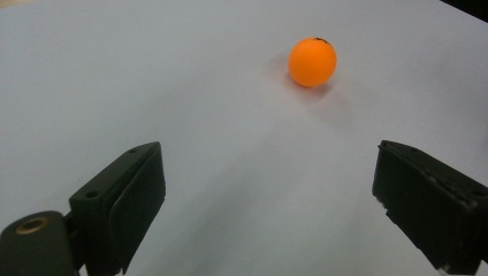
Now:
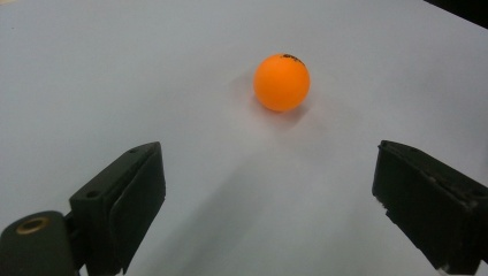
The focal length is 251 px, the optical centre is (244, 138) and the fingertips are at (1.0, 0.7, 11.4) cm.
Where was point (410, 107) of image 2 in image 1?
[422, 92]
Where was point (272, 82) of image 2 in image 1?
[305, 60]
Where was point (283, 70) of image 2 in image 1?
[315, 51]
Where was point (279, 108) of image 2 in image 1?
[309, 84]
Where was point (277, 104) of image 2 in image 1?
[308, 80]
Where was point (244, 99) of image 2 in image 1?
[278, 76]
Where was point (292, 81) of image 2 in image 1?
[322, 60]
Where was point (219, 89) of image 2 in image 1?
[256, 67]
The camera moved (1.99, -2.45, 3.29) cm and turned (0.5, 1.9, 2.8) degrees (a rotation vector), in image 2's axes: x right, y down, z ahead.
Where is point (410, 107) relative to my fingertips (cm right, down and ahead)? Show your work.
Match in image 1: (422, 92)
Lens distortion: small
Corrected for the turn = (422, 92) rotated by (-0.5, -1.9, -2.8) degrees = (407, 87)
Shift in y = 87 - 107 = -20 px
Pixels from centre = 87 - 138 = -51 px
Depth = (focal length * move down - pixels from centre * move ahead) / shift = (251 * (-2.45) - (-51) * 3.29) / (-20) = (-614.95 - (-167.79)) / (-20) = -447.16 / (-20) = 22.4 cm
Right of the camera: about 15.0 cm
Down from the camera: about -2.8 cm
Offset = (right, down, depth) - fingertips = (15.0, -2.8, 22.4) - (1.0, 0.7, 11.4) = (14.0, -3.5, 11.0) cm
Between the fingers? no
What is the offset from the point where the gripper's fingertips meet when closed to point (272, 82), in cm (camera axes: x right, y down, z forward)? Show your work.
Match in image 1: (305, 60)
Lens distortion: small
Corrected for the turn = (305, 60) rotated by (-0.5, -1.9, -2.8) degrees = (292, 60)
Shift in y = 60 - 82 = -22 px
Pixels from centre = 60 - 138 = -78 px
Depth = (focal length * move down - pixels from centre * move ahead) / shift = (251 * (-2.45) - (-78) * 3.29) / (-22) = (-614.95 - (-256.62)) / (-22) = -358.33 / (-22) = 16.3 cm
Right of the camera = (x - centre x) * depth / focal length = (272 - 244) * 16.3 / 251 = 1.8 cm
Down from the camera = (y - centre y) * depth / focal length = (82 - 138) * 16.3 / 251 = -3.6 cm
Offset = (right, down, depth) - fingertips = (1.8, -3.6, 16.3) - (1.0, 0.7, 11.4) = (0.8, -4.3, 4.9) cm
Between the fingers? no
